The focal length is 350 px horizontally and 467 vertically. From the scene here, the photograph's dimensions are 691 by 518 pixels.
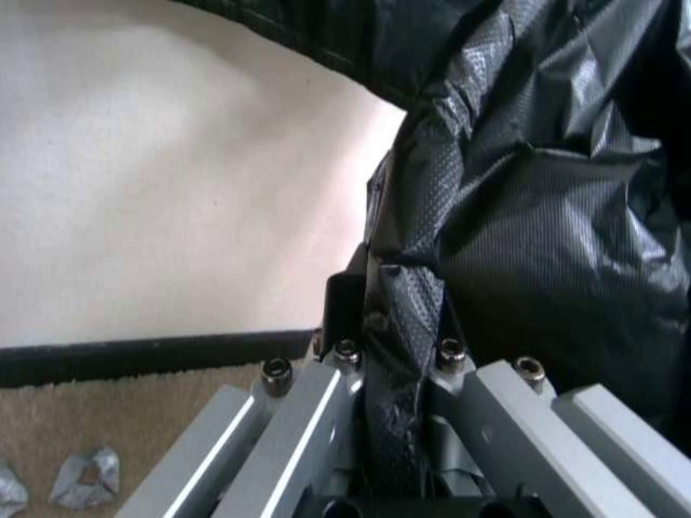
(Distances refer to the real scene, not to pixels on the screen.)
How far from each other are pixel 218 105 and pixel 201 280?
165 mm

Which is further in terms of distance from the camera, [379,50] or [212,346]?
[212,346]

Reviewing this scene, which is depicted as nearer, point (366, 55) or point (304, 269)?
point (366, 55)

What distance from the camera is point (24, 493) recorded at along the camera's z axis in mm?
346

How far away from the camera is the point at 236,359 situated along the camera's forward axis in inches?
19.52

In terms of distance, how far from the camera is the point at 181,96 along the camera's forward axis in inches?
10.70

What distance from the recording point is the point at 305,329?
0.539 metres

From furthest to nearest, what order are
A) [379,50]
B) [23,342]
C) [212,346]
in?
[212,346] > [23,342] > [379,50]

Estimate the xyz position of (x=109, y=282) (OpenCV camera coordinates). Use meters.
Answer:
(-0.234, 0.016, 0.346)

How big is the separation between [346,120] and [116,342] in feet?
1.045

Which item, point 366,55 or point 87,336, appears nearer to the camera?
point 366,55

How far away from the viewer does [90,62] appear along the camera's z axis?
0.774ft

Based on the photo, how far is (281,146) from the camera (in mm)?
332

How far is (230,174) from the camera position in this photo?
1.080 ft

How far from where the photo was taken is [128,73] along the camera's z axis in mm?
248

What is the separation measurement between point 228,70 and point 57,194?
6.13 inches

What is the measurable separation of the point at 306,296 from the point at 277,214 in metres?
0.132

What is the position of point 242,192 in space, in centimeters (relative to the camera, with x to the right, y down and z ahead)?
(-10.2, -5.0, 34.6)

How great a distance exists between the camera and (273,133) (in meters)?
0.321

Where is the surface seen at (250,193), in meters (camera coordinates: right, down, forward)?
(-0.095, -0.050, 0.350)

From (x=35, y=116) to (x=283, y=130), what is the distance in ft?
0.587

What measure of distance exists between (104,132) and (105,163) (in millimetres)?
22

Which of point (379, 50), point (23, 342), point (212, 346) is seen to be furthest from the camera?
point (212, 346)
